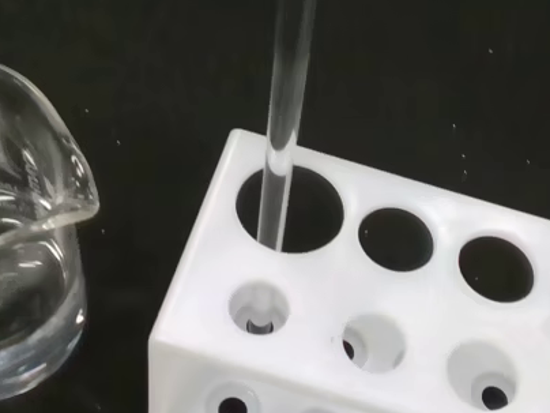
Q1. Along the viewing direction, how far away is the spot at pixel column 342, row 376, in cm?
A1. Roughly 20.2 cm.

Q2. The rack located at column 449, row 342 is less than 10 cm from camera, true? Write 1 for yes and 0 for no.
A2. 0

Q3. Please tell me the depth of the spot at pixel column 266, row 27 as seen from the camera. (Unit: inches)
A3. Roughly 15.1 in from the viewpoint.

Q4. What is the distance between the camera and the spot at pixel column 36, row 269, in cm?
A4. The camera is 22.9 cm from the spot at pixel column 36, row 269.

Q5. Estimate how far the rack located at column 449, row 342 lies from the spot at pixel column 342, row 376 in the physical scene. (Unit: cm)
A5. Around 3.0 cm.

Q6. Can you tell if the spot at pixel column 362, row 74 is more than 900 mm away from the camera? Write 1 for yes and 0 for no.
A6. 0

